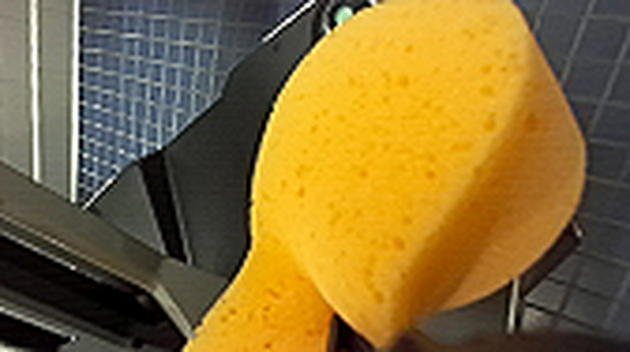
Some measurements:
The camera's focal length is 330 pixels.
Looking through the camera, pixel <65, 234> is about 23.1 cm away.
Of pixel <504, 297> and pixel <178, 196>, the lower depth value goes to pixel <504, 297>.
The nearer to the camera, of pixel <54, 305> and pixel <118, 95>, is pixel <54, 305>.
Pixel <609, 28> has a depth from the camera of 40.8 cm.
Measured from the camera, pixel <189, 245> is 46.4 cm away.
